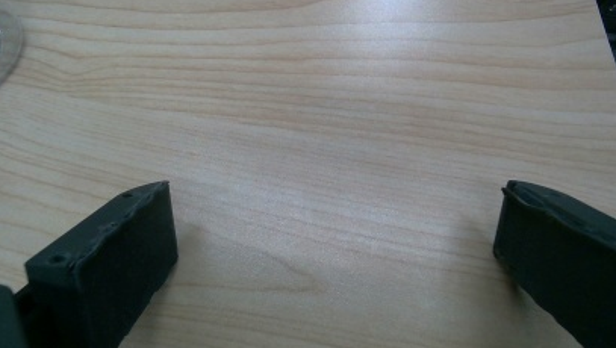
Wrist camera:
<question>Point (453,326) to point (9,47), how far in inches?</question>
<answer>Estimated: 7.4 inches.</answer>
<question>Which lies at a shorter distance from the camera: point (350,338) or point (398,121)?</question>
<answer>Going with point (350,338).</answer>
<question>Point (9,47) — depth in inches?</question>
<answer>Roughly 5.2 inches.</answer>
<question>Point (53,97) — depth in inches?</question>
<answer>4.8 inches.</answer>
